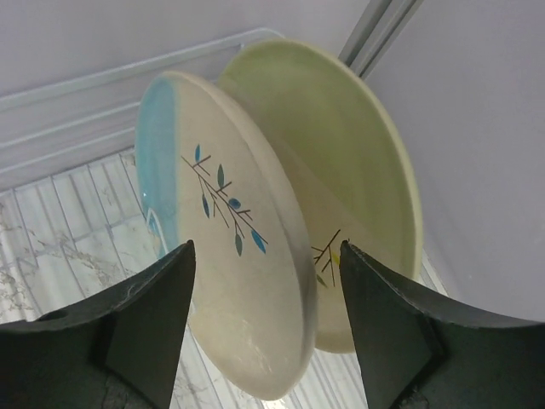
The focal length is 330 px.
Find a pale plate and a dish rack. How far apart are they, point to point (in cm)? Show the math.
Pale plate: at (222, 195), depth ~ 17.6 cm
Dish rack: at (74, 236), depth ~ 30.4 cm
Difference in the image plane ~ 15.9 cm
Depth difference = 30.4 - 17.6 = 12.8 cm
Total distance = sqrt(difference in the image plane**2 + depth difference**2) = sqrt(15.9**2 + 12.8**2) = 20.4 cm
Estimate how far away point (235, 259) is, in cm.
18.3
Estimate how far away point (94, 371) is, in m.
0.07
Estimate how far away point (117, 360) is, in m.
0.07
